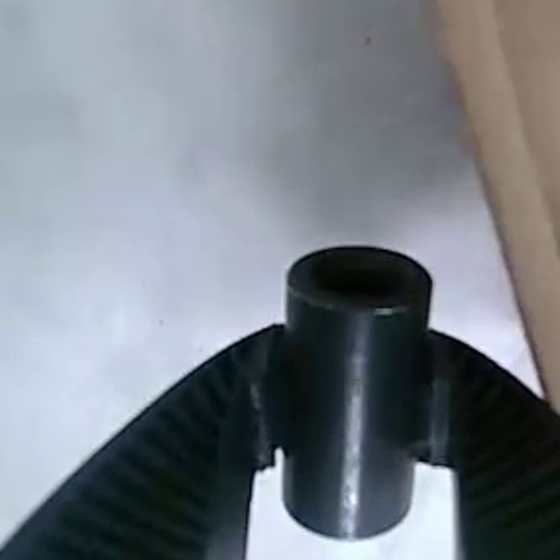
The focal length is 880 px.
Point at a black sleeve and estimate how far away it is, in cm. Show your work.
Position in the image: (354, 417)
Endpoints: (351, 246), (351, 539)
Span in the image = 539 − 246 = 293 px
Real span ≈ 4.1 cm
Depth = focal length × real span ÷ span in the image = 880 × 4.1 ÷ 293 = 12.3 cm
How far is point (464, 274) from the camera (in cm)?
14.8
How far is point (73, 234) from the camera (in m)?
0.15
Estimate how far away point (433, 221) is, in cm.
14.4
